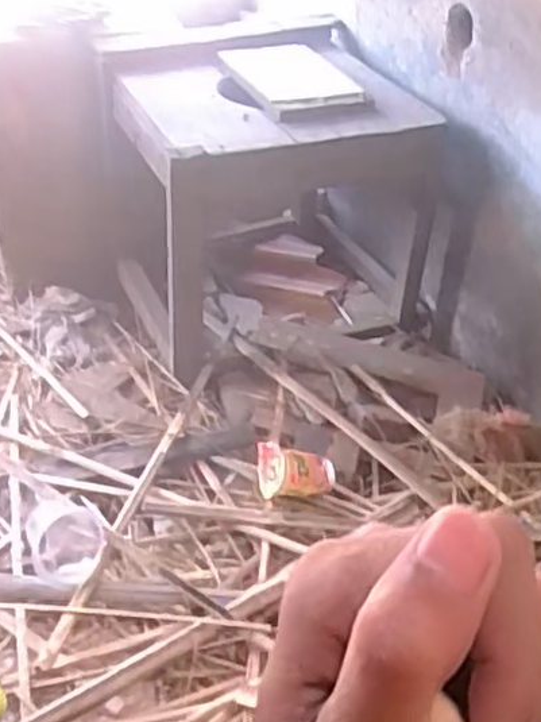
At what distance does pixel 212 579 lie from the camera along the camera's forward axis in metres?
1.022

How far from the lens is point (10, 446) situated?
1.209 metres

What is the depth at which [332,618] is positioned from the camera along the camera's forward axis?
17.6cm

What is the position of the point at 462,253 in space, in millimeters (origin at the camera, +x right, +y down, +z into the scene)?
(321, -181, 1323)

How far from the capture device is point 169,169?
1.150m

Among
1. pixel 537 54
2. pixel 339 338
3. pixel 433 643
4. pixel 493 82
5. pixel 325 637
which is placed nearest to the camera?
pixel 433 643

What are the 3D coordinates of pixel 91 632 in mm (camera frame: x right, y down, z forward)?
(-207, 312, 975)

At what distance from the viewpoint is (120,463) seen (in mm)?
1167

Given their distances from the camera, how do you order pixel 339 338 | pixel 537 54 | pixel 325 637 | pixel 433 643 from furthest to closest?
pixel 339 338 → pixel 537 54 → pixel 325 637 → pixel 433 643

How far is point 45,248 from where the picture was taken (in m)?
1.671

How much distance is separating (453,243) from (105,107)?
2.159ft

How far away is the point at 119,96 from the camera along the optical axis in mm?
1318

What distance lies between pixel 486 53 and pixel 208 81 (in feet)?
1.500

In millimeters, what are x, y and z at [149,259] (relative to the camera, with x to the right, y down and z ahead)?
(-227, -191, 1506)

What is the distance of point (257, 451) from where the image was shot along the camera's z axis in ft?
3.786

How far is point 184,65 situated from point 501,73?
541 millimetres

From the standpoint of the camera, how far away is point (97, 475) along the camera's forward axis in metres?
1.150

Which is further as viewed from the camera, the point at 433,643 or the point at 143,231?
the point at 143,231

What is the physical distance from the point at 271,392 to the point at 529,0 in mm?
682

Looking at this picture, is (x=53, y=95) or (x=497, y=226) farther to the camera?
(x=53, y=95)

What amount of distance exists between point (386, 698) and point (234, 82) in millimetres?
1269

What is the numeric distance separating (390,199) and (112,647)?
3.020ft

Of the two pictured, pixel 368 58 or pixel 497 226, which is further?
pixel 368 58
